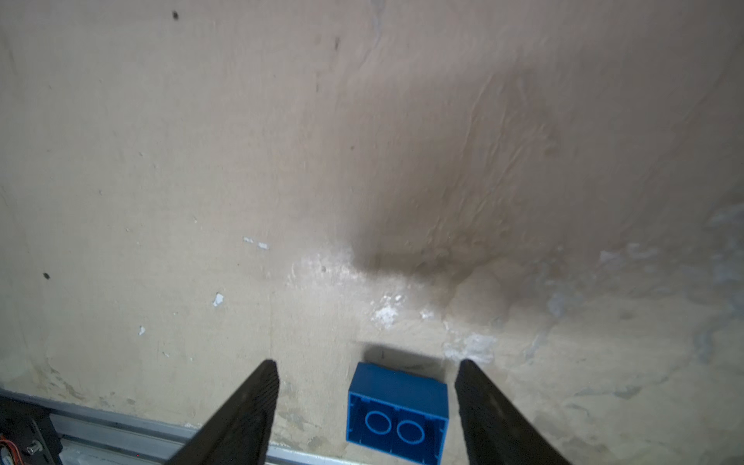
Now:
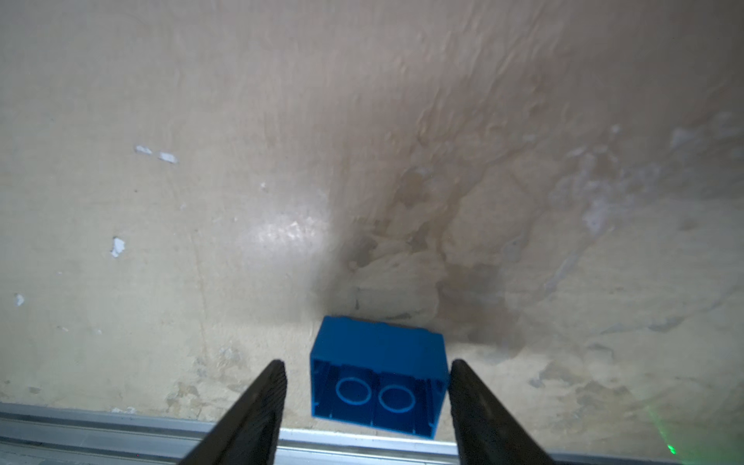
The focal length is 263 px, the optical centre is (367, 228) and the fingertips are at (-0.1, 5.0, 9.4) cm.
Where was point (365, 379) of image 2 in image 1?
[387, 413]
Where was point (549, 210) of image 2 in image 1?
[521, 298]
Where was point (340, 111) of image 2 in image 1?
[376, 226]
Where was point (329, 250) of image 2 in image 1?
[364, 313]
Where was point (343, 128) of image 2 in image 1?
[377, 236]
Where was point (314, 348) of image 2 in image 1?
[351, 386]
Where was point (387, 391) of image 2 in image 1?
[403, 425]
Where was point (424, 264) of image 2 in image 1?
[432, 328]
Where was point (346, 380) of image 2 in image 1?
[373, 413]
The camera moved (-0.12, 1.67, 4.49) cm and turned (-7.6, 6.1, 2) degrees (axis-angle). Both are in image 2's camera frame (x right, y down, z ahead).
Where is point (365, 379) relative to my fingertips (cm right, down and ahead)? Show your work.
Match in image 1: (387, 413)
Lens distortion: small, but non-square pixels can throw off triangulation
Depth by eye ≈ 9.4 cm
Right of the camera ≈ -0.1 cm
Down from the camera ≈ 5.0 cm
Offset = (right, down, depth) - fingertips = (-0.1, 5.0, 9.4) - (-0.1, 5.0, 9.4) = (0.0, 0.0, 0.0) cm
Would the fingertips close on that exact spot? yes
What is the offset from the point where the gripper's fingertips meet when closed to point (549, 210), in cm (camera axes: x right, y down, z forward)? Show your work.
Match in image 1: (521, 298)
Lens distortion: small
Corrected for the turn = (521, 298) rotated by (7.6, -6.1, -2) degrees = (484, 255)
Parallax in x = 484 - 549 = -65 px
Pixels from centre = 484 - 367 = 117 px
Depth = (focal length · move right - pixels from centre · move ahead) / parallax = (263 · (-0.12) - 117 · 4.49) / (-65) = (-31.56 - 525.33) / (-65) = -556.89 / (-65) = 8.6 cm
Right of the camera = (x - centre x) · depth / focal length = (549 - 367) · 8.6 / 263 = 6.0 cm
Down from the camera = (y - centre y) · depth / focal length = (210 - 228) · 8.6 / 263 = -0.6 cm
Offset = (right, down, depth) - fingertips = (6.0, -0.6, 8.6) - (-0.1, 5.0, 9.4) = (6.1, -5.6, -0.8) cm
Would the fingertips close on that exact spot? no
